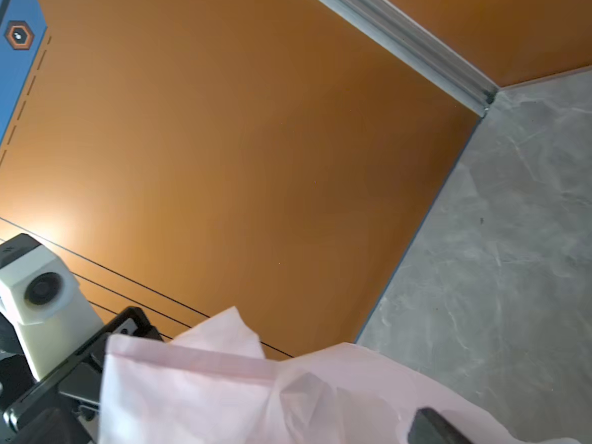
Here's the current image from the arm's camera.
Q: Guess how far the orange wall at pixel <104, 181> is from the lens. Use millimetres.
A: approx. 587 millimetres
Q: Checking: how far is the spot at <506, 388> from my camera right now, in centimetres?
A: approx. 43.2 centimetres
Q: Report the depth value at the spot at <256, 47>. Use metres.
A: approx. 0.627 metres
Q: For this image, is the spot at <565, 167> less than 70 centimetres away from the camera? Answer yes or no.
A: yes
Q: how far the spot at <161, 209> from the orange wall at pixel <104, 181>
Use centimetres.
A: approx. 11.5 centimetres
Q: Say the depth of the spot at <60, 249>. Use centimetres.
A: approx. 58.3 centimetres
